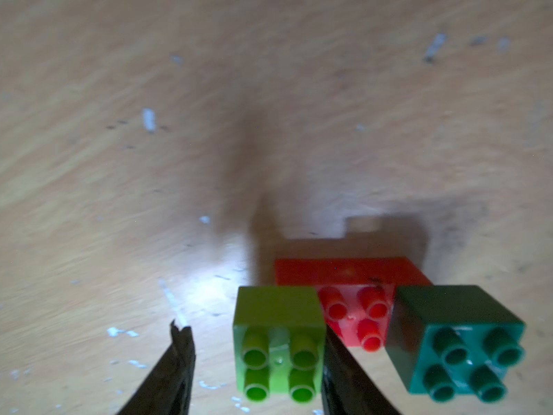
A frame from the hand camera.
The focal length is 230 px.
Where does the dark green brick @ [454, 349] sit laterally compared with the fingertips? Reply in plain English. The left-right offset of the dark green brick @ [454, 349] with respect to the end effector is 68 millimeters to the right.
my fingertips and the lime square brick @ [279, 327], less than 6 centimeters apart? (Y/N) Y
